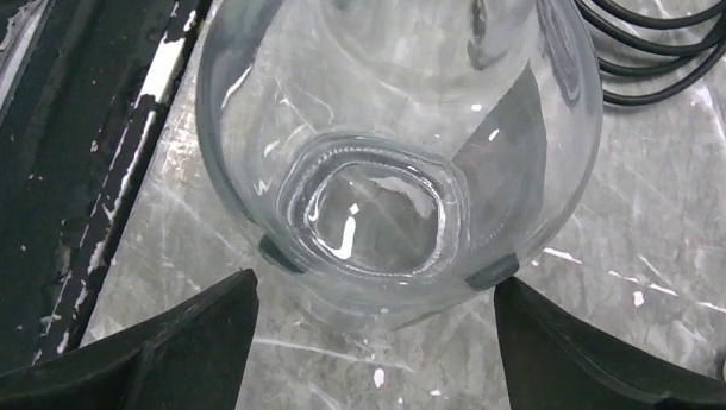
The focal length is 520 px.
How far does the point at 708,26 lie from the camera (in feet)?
0.92

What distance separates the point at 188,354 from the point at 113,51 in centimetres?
19.7

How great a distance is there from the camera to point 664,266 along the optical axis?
0.27m

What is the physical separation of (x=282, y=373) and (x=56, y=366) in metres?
0.17

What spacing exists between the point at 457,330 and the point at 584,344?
6.63 inches

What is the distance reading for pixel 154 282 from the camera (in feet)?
0.79

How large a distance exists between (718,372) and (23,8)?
0.39 metres

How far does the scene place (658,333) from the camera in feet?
0.86

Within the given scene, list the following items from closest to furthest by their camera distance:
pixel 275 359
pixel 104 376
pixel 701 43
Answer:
pixel 104 376 < pixel 275 359 < pixel 701 43

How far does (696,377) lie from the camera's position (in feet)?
0.23

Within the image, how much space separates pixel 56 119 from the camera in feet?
0.80

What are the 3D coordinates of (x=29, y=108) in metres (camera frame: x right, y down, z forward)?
(-0.150, -0.043, 0.241)

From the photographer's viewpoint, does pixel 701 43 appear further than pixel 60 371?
Yes

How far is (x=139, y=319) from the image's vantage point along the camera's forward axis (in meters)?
0.24

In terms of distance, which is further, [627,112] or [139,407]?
[627,112]

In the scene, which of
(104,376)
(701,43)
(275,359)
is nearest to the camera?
(104,376)

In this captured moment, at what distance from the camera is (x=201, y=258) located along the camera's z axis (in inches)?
9.60

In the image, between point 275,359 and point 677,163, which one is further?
point 677,163

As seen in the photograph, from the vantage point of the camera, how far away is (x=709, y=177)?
27.4cm

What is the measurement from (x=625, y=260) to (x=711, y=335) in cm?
6.4

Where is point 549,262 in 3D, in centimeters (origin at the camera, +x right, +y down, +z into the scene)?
(9.6, 2.9, 25.9)

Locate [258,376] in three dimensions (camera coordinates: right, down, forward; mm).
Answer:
(-48, 79, 240)
